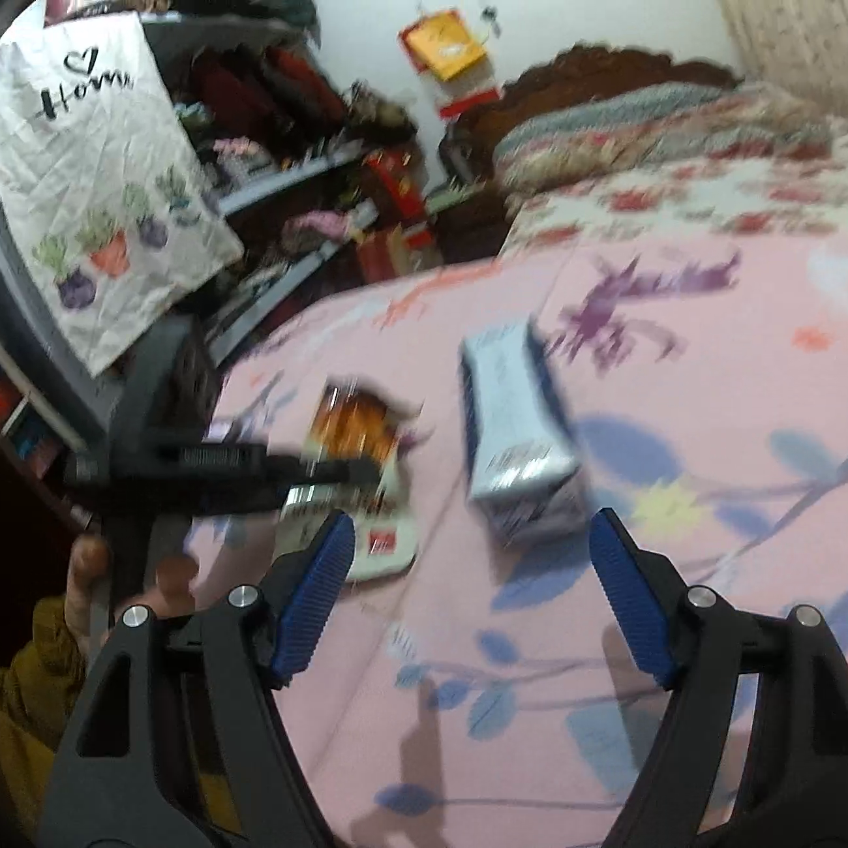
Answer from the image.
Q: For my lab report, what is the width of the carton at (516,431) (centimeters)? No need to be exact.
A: ~4 cm
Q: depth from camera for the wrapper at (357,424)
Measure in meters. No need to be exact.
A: ~0.24 m
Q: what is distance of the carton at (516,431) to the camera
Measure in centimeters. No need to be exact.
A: ~17 cm
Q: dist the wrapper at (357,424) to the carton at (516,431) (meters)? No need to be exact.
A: ~0.12 m
